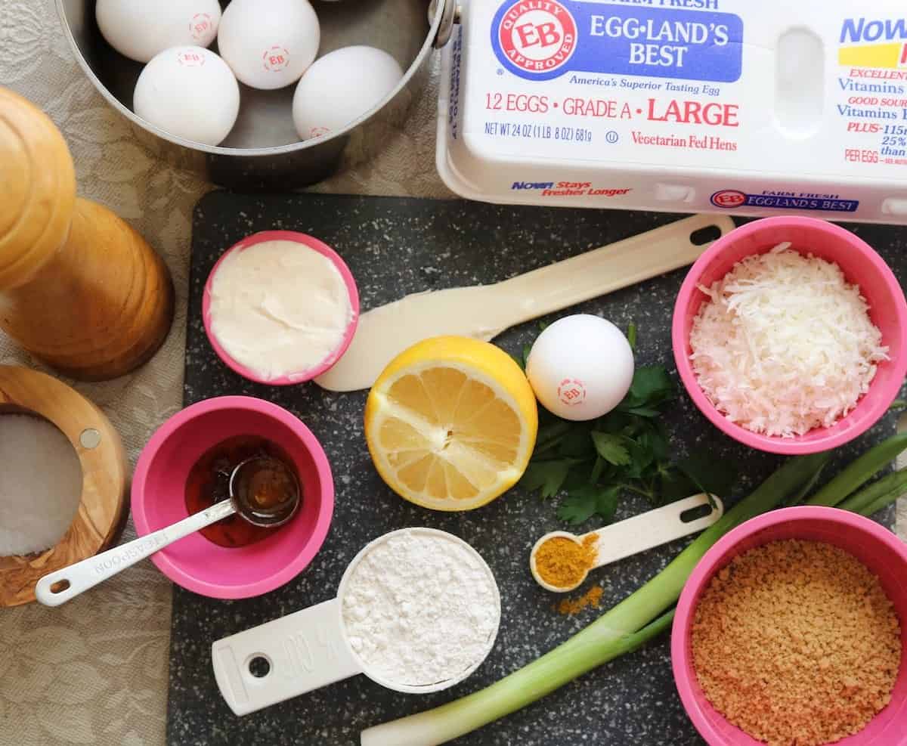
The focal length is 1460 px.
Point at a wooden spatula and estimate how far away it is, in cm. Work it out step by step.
Pixel: (514, 298)
Edge pixels: (318, 379), (732, 222)
Size in the image = √((732 - 318)² + (379 - 222)²) = 443 px
Physical size ≈ 19.5 cm
Distance = focal length · physical size / size in the image = 1460 · 19.5 / 443 = 64.3 cm
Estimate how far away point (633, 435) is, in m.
0.64
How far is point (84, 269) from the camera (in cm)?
57.7
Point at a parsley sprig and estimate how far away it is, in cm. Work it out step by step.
Pixel: (620, 456)
Edge pixels: (527, 470), (729, 465)
Size in the image = √((729 - 527)² + (470 - 465)²) = 202 px
Physical size ≈ 8.8 cm
Distance = focal length · physical size / size in the image = 1460 · 8.8 / 202 = 63.6 cm
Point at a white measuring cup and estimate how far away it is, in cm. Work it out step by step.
Pixel: (314, 648)
Edge pixels: (217, 683), (497, 586)
Size in the image = √((497 - 217)² + (683 - 586)²) = 296 px
Physical size ≈ 12.6 cm
Distance = focal length · physical size / size in the image = 1460 · 12.6 / 296 = 62.1 cm
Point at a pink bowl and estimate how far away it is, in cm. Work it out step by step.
Pixel: (171, 504)
Edge pixels: (187, 407), (273, 589)
Size in the image = √((273 - 187)² + (589 - 407)²) = 201 px
Physical size ≈ 8.3 cm
Distance = focal length · physical size / size in the image = 1460 · 8.3 / 201 = 60.3 cm
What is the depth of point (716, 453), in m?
0.65
